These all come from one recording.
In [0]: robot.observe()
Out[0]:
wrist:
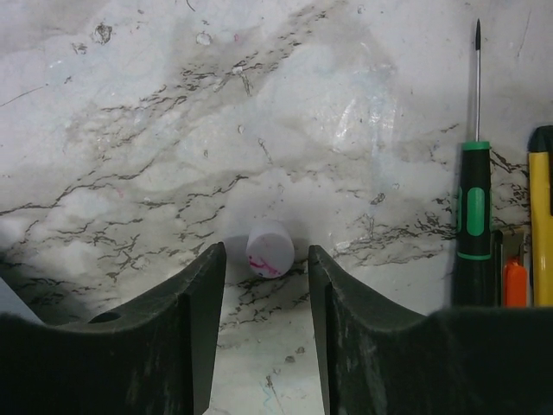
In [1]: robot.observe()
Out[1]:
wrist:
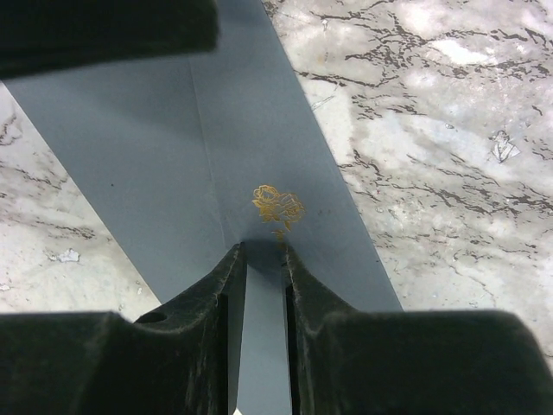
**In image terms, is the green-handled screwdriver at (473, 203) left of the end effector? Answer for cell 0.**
No

